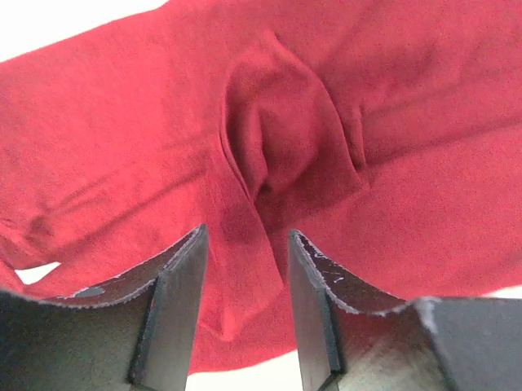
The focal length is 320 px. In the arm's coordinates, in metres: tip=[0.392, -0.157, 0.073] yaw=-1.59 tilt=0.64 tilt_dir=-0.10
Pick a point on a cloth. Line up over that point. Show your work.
Cloth: at (356, 124)
Going straight down, the gripper lands at: (246, 214)
Offset right in the picture ≈ 0.063 m
Offset up in the picture ≈ 0.050 m
Picture right, in the arm's axes = (cos(yaw), sin(yaw)) = (cos(-1.59), sin(-1.59)) = (-0.019, -1.000)
Picture up, in the arm's axes = (-sin(yaw), cos(yaw)) = (1.000, -0.019)
Move = offset right * picture right + offset up * picture up = 0.063 * (-0.019, -1.000) + 0.050 * (1.000, -0.019) = (0.049, -0.064) m
Goal = tip + move = (0.392, -0.157) + (0.049, -0.064) = (0.441, -0.221) m
Distance to move = sqrt(0.049^2 + (-0.064)^2) = 0.081 m
Lined up already (within 0.02 m)? 0.081 >= 0.02, so no
